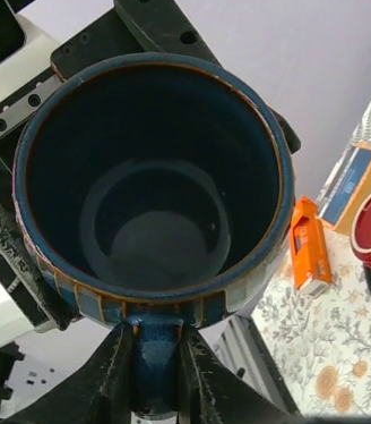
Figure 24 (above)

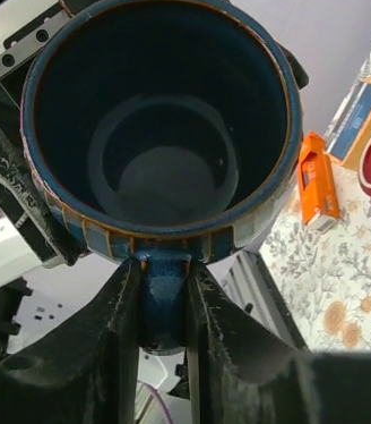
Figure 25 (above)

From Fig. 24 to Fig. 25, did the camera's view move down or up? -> down
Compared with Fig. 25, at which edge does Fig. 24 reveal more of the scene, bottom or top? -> top
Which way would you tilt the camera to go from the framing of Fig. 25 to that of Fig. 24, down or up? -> up
